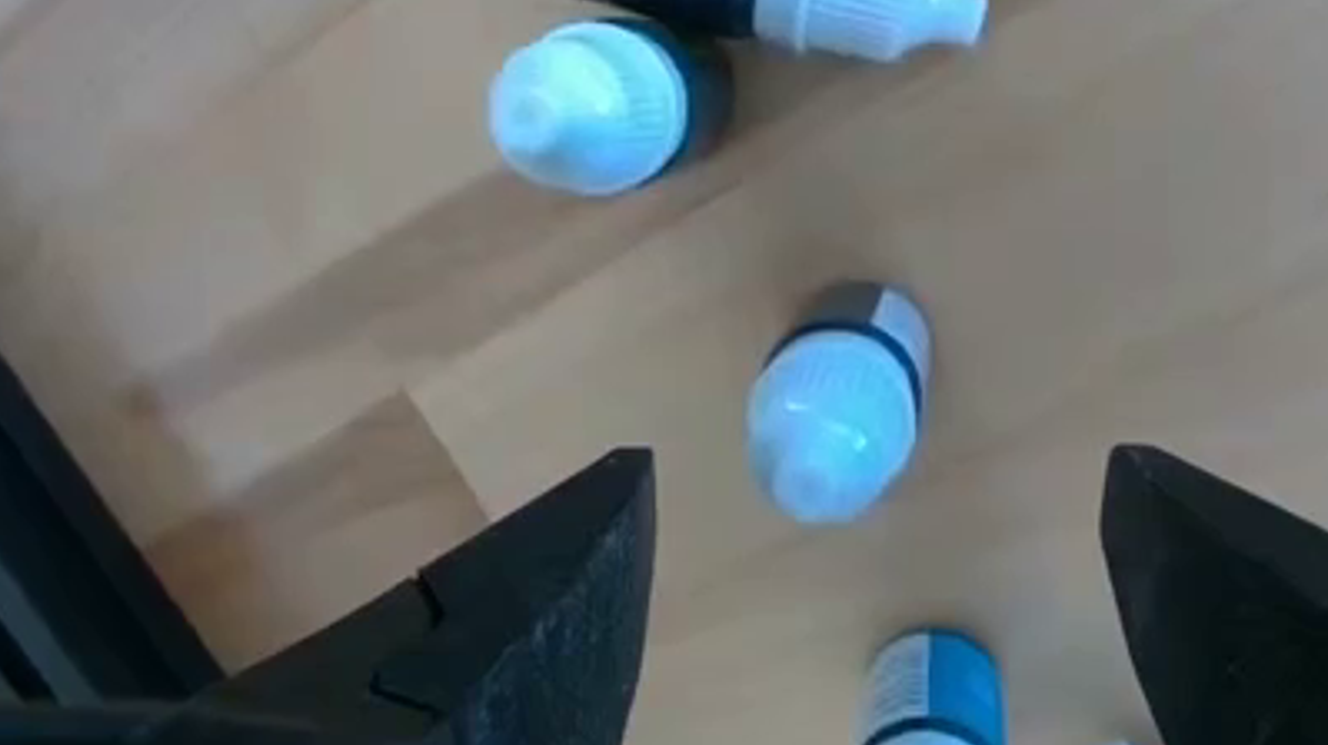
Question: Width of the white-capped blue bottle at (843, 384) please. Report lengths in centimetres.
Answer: 1.9 centimetres

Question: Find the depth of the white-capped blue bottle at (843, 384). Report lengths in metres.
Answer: 0.120 metres

